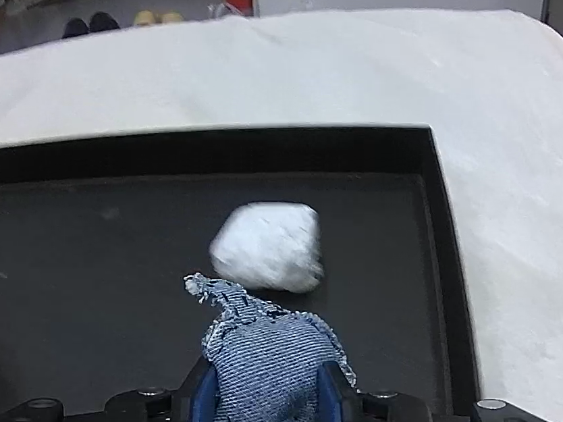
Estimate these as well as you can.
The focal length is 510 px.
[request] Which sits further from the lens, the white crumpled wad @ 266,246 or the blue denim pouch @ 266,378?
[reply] the white crumpled wad
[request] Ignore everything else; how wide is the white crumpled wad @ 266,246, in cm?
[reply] 5.0 cm
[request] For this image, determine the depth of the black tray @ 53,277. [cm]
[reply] 25.6 cm
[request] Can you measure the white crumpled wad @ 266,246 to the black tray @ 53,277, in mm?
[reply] 122 mm
